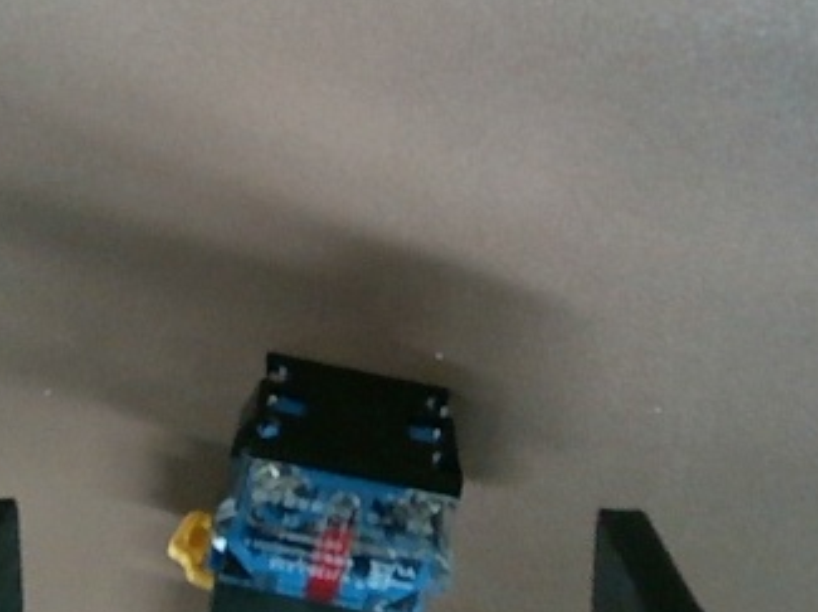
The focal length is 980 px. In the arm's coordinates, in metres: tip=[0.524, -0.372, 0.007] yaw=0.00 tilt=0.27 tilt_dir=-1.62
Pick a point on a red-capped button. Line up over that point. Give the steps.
Red-capped button: pixel (325, 525)
Going straight down, the gripper lands at: (309, 566)
Gap right in the image ≈ 0.004 m
Gap up in the image ≈ 0.019 m
Image right, in the arm's axes = (cos(yaw), sin(yaw)) = (cos(0.00), sin(0.00)) = (1.000, 0.000)
Image up, in the arm's axes = (-sin(yaw), cos(yaw)) = (0.000, 1.000)
Move = gap right × image right + gap up × image up = 0.004 × (1.000, 0.000) + 0.019 × (0.000, 1.000) = (0.004, 0.019) m
Goal = tip + move = (0.524, -0.372) + (0.004, 0.019) = (0.528, -0.353) m
Distance to move = √(0.004² + 0.019²) = 0.019 m
Lined up to begin with (within 0.02 m)? 0.019 < 0.02, so yes
